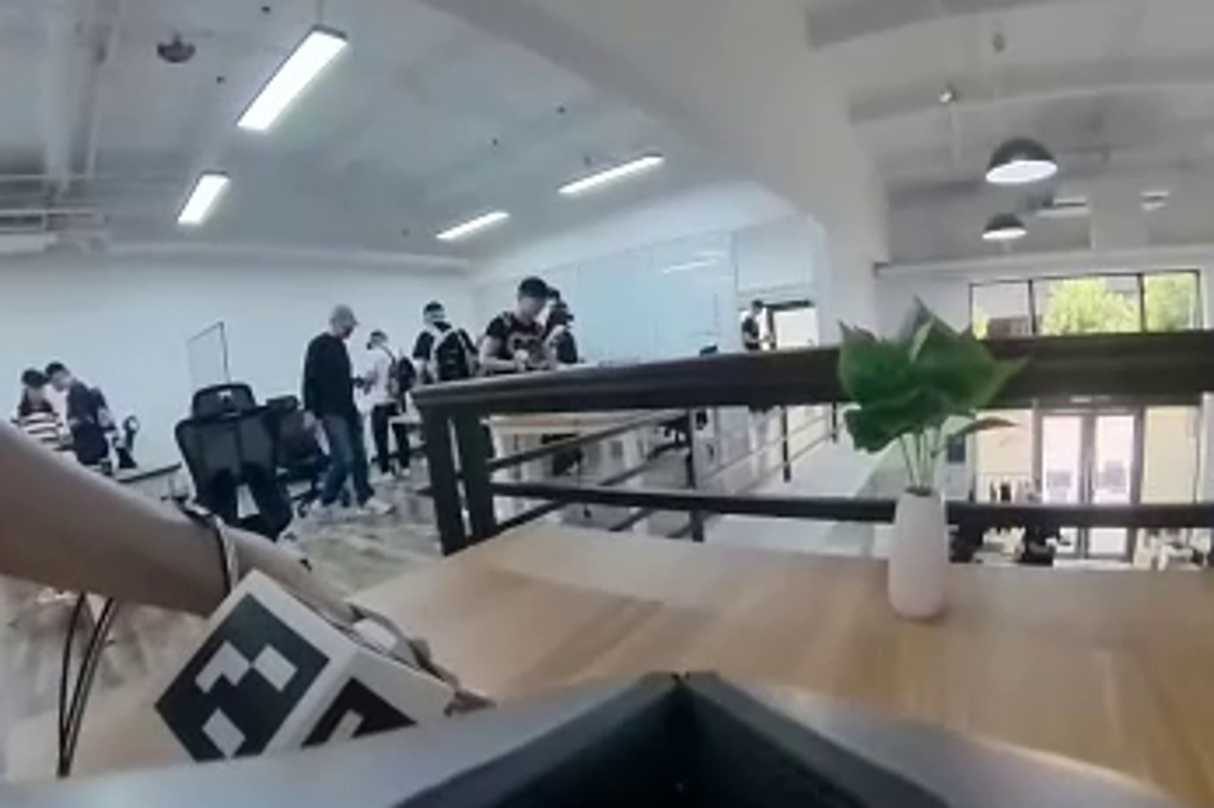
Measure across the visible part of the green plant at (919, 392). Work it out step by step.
Actual size ≈ 13.5 cm
Endpoints: (844, 333), (970, 433)
Size in pixels = √((970 - 844)² + (433 - 333)²) = 161 px
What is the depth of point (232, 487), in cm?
214.9
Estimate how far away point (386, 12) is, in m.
2.65
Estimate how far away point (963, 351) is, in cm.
38.9
